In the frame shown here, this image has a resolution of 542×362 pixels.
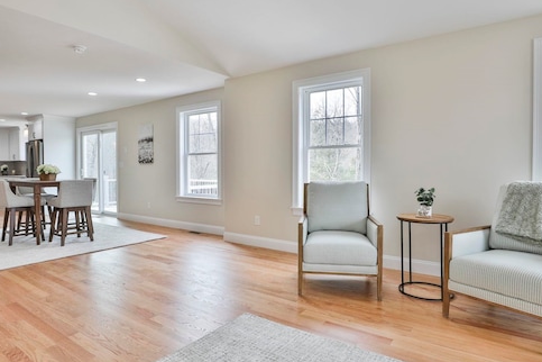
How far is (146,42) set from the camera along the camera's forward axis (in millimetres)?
3605

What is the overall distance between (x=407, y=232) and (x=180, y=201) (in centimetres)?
376

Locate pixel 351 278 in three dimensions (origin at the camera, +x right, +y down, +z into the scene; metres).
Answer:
(0.75, 0.91, 3.34)

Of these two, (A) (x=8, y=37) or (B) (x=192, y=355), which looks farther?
(A) (x=8, y=37)

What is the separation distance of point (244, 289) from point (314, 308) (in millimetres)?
664

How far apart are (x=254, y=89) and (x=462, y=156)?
8.30 ft

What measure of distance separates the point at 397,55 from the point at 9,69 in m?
4.44

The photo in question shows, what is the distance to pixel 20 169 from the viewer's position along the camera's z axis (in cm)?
1001

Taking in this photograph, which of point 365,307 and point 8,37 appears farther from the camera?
point 8,37

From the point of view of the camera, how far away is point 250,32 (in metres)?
3.68

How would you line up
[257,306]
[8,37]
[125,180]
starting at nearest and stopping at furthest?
[257,306] → [8,37] → [125,180]

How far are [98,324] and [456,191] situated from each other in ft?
10.2

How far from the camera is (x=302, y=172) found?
4231 mm

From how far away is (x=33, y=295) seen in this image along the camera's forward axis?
2.72m

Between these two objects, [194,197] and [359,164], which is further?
[194,197]

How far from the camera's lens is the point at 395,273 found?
138 inches

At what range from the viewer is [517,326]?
7.73 feet

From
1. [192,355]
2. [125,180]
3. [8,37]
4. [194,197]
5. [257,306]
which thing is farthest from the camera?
[125,180]

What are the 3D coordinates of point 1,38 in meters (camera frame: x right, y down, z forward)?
(-2.52, -1.33, 3.15)

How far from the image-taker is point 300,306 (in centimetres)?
263

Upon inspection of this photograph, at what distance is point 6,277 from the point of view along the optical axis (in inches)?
124

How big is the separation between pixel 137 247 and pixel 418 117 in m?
3.55

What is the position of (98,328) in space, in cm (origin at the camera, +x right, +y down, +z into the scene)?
(-111, 94, 219)
